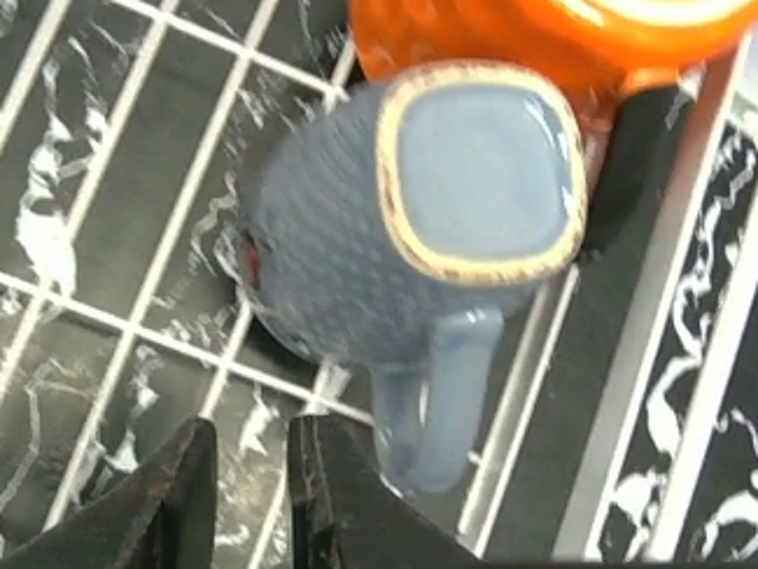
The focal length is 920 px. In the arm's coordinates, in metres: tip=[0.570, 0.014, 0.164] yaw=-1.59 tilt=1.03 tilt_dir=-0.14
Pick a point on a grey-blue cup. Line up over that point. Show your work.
Grey-blue cup: at (406, 220)
Going straight down, the gripper lands at: (175, 445)
Error right in the picture ≈ 0.031 m
Error up in the picture ≈ 0.040 m
Picture right, in the arm's axes = (cos(yaw), sin(yaw)) = (cos(-1.59), sin(-1.59)) = (-0.019, -1.000)
Picture up, in the arm's axes = (-sin(yaw), cos(yaw)) = (1.000, -0.019)
Move = error right × picture right + error up × picture up = 0.031 × (-0.019, -1.000) + 0.040 × (1.000, -0.019) = (0.039, -0.032) m
Target = tip + move = (0.570, 0.014) + (0.039, -0.032) = (0.609, -0.018) m
Length of the move = √(0.039² + (-0.032)²) = 0.050 m
Already lined up (within 0.02 m)? 0.050 ≥ 0.02, so no
